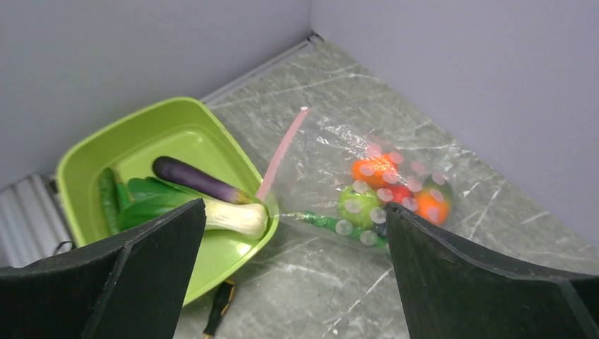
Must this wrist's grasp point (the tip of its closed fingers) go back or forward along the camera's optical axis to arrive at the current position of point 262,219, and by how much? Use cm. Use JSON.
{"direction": "forward", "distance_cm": 36.0}

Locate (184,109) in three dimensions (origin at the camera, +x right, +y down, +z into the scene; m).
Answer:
(-0.241, -0.117, 0.608)

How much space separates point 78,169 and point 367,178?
0.51m

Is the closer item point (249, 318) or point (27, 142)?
point (249, 318)

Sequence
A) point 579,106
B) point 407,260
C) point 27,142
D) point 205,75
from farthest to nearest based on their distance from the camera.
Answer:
point 205,75 → point 27,142 → point 579,106 → point 407,260

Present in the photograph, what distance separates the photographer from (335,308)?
492 mm

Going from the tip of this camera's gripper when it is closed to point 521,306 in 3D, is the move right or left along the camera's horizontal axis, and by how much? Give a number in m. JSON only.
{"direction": "right", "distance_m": 0.045}

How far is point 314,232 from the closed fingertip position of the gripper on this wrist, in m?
0.37

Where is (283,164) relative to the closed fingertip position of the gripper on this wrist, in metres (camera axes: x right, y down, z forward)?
(-0.037, -0.026, 0.466)

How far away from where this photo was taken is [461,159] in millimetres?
632

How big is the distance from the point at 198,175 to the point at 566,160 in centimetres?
63.1

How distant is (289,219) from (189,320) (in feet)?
0.73

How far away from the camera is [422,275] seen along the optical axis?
10.1cm

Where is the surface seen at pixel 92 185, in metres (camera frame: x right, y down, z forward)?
(-0.396, 0.032, 0.565)

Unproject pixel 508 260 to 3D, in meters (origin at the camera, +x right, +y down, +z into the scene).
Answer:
(0.053, 0.024, 0.078)

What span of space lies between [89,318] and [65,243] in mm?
591

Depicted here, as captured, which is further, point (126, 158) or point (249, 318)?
point (126, 158)

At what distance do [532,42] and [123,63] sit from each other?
68.1cm

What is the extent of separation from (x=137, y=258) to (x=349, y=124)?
0.61 m

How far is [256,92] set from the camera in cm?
71.2

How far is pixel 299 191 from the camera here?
59.1cm

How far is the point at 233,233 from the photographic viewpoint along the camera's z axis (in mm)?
541

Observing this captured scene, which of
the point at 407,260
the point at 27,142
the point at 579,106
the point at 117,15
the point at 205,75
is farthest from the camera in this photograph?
the point at 205,75

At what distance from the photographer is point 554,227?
1.851 ft

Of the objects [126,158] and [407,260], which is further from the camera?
[126,158]

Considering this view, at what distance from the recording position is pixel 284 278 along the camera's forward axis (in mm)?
514

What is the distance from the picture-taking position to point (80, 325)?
68 mm
